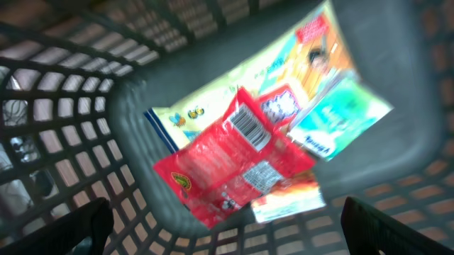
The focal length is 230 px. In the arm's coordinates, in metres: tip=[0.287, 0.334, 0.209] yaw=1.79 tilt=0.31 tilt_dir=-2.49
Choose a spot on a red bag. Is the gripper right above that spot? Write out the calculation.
Red bag: pixel (242, 156)
Going straight down, the gripper lands at: (245, 139)
Gap right in the image ≈ -0.002 m
Gap up in the image ≈ -0.018 m
Image right, in the arm's axes = (cos(yaw), sin(yaw)) = (cos(1.79), sin(1.79)) = (-0.217, 0.976)
Image up, in the arm's axes = (-sin(yaw), cos(yaw)) = (-0.976, -0.217)
Move = gap right * image right + gap up * image up = -0.002 * (-0.217, 0.976) + (-0.018) * (-0.976, -0.217) = (0.018, 0.002) m
Goal = tip + move = (0.287, 0.334) + (0.018, 0.002) = (0.305, 0.336) m
Distance to move = sqrt(0.018^2 + 0.002^2) = 0.018 m
Lined up (within 0.02 m)? 0.018 < 0.02, so yes
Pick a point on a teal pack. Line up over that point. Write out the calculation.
Teal pack: pixel (349, 110)
Going straight down, the gripper lands at: (245, 139)
Gap right in the image ≈ 0.093 m
Gap up in the image ≈ 0.032 m
Image right, in the arm's axes = (cos(yaw), sin(yaw)) = (cos(1.79), sin(1.79)) = (-0.217, 0.976)
Image up, in the arm's axes = (-sin(yaw), cos(yaw)) = (-0.976, -0.217)
Move = gap right * image right + gap up * image up = 0.093 * (-0.217, 0.976) + 0.032 * (-0.976, -0.217) = (-0.051, 0.084) m
Goal = tip + move = (0.287, 0.334) + (-0.051, 0.084) = (0.236, 0.418) m
Distance to move = sqrt((-0.051)^2 + 0.084^2) = 0.098 m
Already lined up (within 0.02 m)? 0.098 >= 0.02, so no
